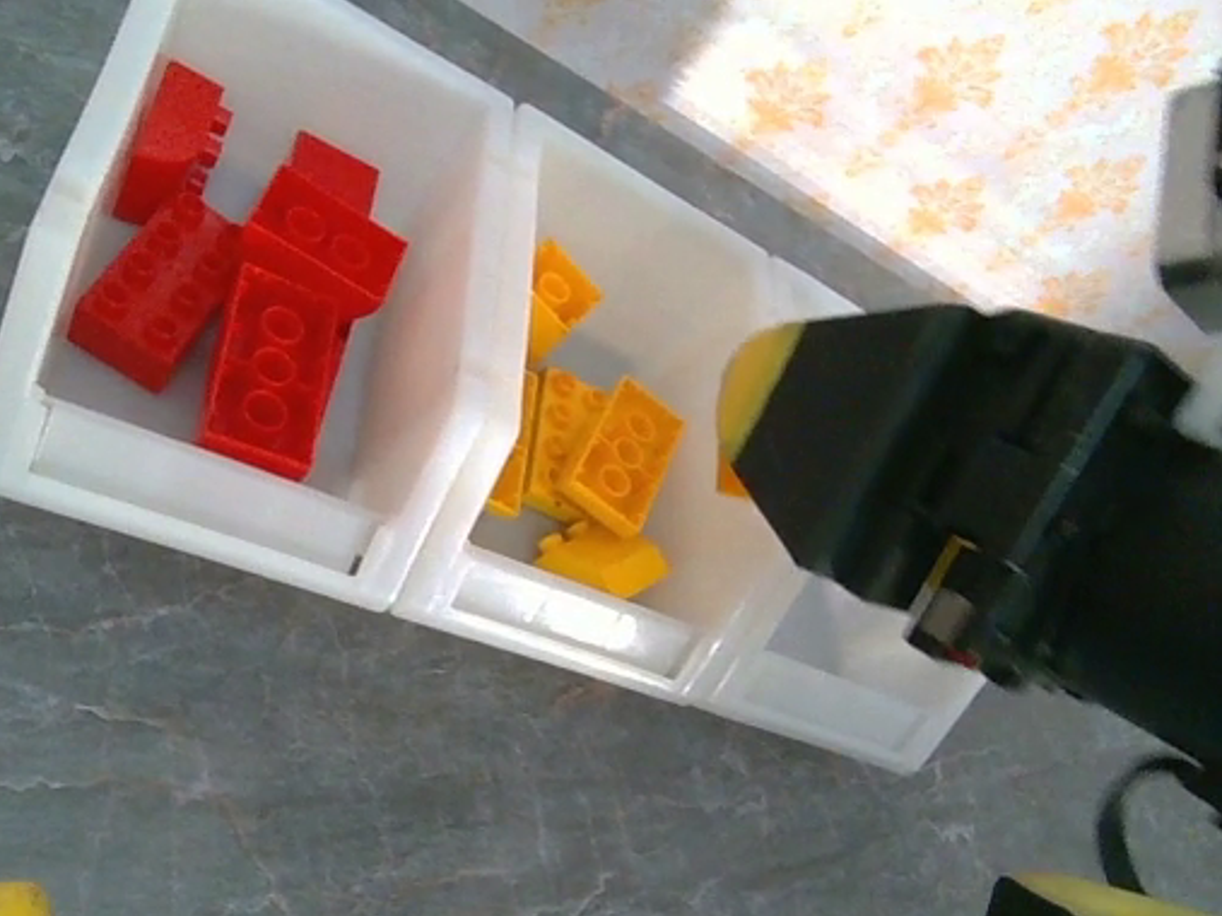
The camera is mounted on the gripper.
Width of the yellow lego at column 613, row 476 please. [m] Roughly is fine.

0.03

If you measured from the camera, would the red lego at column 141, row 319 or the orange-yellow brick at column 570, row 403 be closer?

red lego

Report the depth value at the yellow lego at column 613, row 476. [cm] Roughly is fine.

35

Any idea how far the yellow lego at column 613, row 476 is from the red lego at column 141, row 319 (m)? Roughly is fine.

0.17

